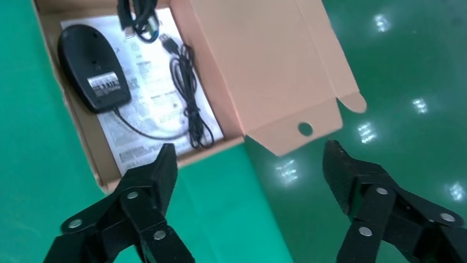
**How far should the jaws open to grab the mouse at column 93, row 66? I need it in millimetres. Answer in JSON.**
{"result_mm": 62}

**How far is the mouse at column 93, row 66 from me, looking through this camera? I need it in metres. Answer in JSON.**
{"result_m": 0.326}

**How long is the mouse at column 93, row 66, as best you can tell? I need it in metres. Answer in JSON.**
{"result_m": 0.106}

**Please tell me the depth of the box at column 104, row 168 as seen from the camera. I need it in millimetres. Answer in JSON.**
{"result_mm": 335}

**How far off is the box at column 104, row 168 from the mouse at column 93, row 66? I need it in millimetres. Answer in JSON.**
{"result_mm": 122}

